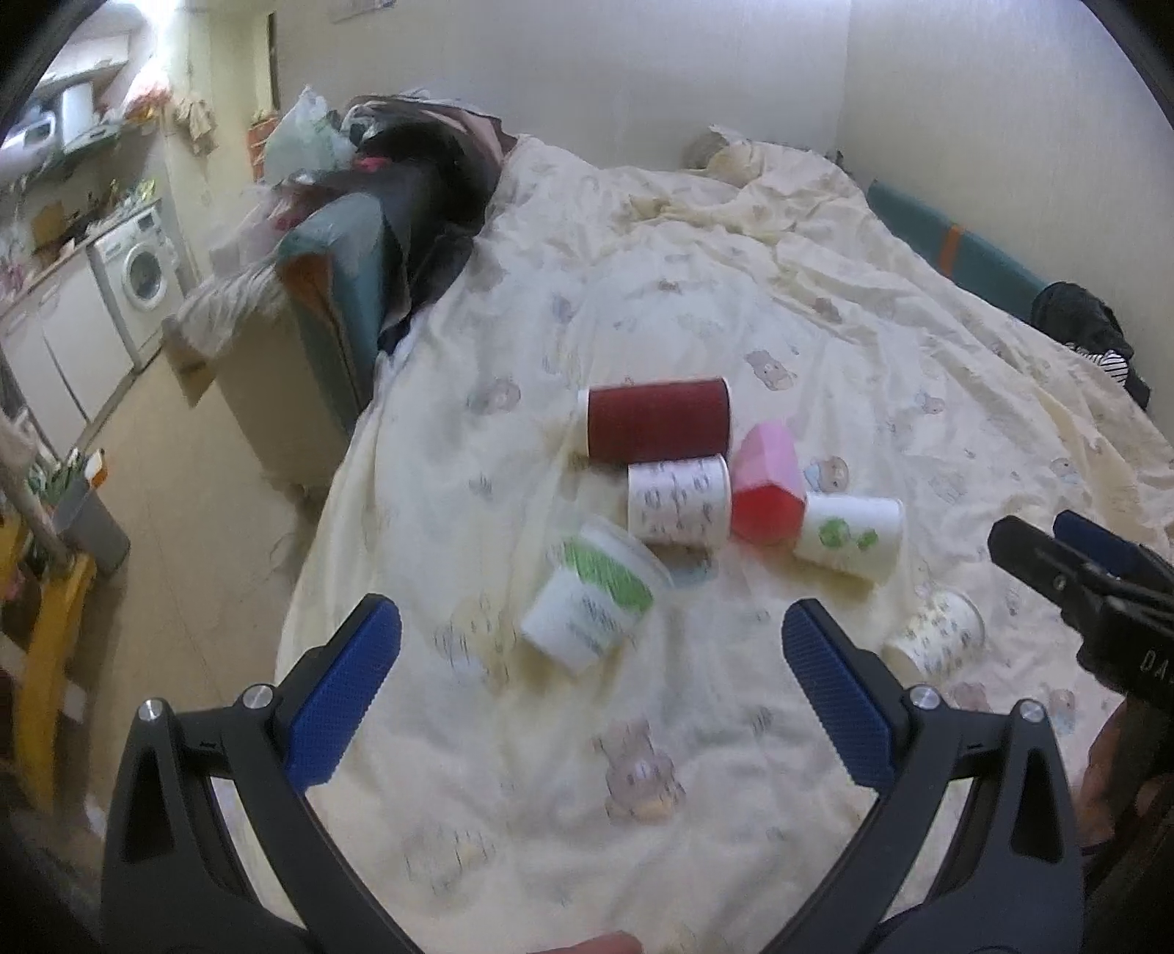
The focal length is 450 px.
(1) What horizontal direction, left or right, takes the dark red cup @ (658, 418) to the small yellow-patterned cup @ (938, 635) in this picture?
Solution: right
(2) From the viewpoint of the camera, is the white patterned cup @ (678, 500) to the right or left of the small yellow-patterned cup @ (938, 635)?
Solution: left
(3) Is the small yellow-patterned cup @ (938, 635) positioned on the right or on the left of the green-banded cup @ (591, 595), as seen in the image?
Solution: right
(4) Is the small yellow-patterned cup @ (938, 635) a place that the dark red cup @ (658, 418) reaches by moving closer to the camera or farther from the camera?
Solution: closer
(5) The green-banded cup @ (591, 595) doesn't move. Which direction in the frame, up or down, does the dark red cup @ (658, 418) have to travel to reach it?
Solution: down
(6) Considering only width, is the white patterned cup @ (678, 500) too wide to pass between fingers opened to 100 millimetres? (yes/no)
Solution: no
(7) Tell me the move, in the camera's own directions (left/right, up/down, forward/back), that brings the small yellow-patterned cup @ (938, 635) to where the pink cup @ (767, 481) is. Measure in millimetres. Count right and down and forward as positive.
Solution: (-114, -109, 90)
